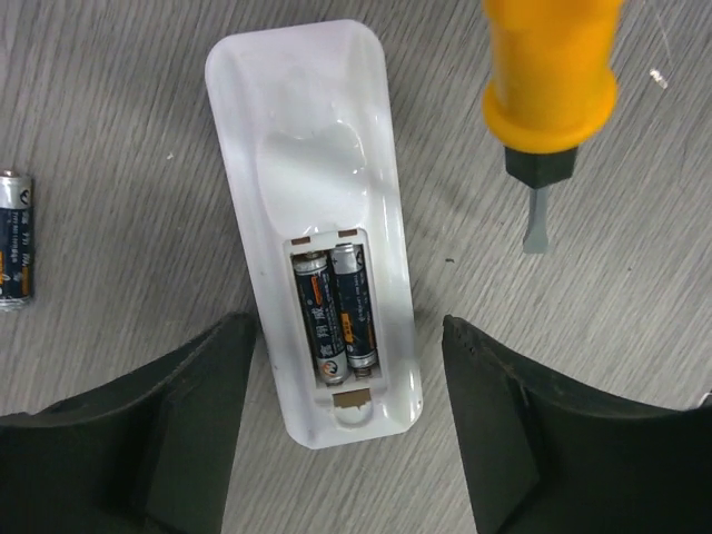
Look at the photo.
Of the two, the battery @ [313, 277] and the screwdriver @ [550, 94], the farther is the battery.
